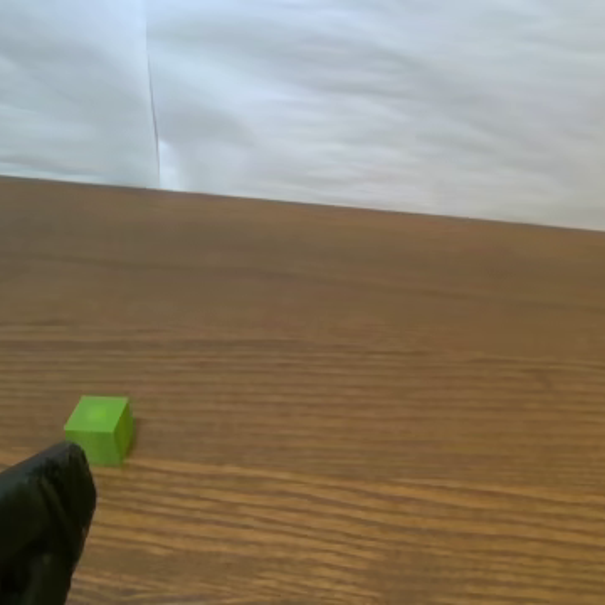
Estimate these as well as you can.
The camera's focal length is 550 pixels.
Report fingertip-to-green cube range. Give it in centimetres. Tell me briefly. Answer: That's about 24.5 cm.
